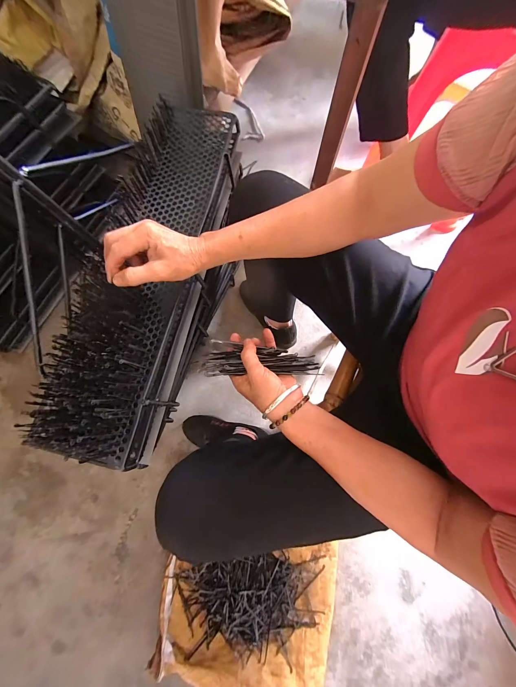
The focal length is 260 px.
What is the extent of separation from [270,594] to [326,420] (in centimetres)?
60.7

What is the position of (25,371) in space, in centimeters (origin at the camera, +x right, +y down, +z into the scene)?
(-73.0, 8.8, 81.8)

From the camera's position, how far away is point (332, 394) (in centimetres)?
52.2

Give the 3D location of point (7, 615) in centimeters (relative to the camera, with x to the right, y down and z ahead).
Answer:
(-63.2, 68.8, 65.6)

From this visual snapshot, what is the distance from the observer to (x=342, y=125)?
54.1 centimetres

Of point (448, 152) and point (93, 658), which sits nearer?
point (448, 152)

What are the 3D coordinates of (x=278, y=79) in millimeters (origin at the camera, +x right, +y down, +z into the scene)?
(86, -1085, 1065)

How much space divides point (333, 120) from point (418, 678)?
1306mm

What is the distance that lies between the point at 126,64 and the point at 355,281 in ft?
2.213

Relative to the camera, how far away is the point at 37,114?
597mm

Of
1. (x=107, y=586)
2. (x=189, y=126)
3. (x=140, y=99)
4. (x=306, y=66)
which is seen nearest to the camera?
(x=189, y=126)

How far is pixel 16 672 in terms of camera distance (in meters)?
0.638

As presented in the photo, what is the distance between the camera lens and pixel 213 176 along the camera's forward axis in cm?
44.7

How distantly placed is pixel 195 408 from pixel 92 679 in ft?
2.200

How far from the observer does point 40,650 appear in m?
0.646

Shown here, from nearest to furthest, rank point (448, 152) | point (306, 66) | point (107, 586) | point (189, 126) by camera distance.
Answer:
point (448, 152) < point (189, 126) < point (107, 586) < point (306, 66)

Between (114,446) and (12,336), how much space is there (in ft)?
2.291

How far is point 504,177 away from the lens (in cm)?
19.7

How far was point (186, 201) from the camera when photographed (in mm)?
442

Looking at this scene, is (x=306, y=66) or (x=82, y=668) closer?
(x=82, y=668)

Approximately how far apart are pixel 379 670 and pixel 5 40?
191.0 cm

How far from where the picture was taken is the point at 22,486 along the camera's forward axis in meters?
0.738

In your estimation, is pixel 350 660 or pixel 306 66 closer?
pixel 350 660
